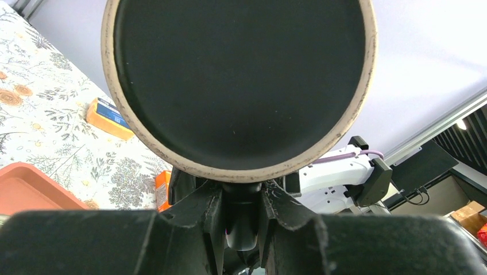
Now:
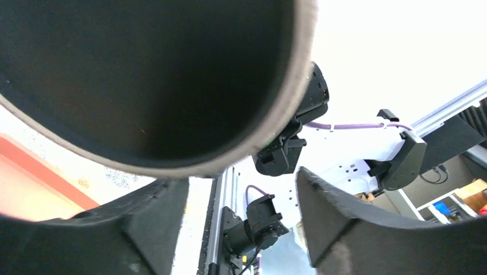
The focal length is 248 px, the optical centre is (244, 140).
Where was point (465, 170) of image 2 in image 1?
[459, 192]
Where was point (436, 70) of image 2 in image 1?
[407, 101]
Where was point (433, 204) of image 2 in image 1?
hidden
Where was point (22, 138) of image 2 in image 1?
[39, 167]
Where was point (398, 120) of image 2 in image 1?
[367, 147]
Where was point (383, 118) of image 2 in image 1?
[354, 147]
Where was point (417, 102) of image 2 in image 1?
[394, 129]
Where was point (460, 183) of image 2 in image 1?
[455, 206]
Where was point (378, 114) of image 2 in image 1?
[350, 142]
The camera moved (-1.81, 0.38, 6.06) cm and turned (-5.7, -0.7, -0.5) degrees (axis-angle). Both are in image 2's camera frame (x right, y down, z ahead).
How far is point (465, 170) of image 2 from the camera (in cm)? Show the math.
Same point in image 1: (459, 192)
Lens distortion: small
Without the rotation = (459, 192) rotated by (5.7, 0.7, 0.5) degrees = (460, 169)
Disparity in x = 460 - 465 = -5 px, too small to triangulate
Estimated depth ≈ 379.3 cm
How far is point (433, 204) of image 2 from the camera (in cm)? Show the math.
Same point in image 1: hidden, so can't triangulate
Estimated depth ≈ 359.8 cm
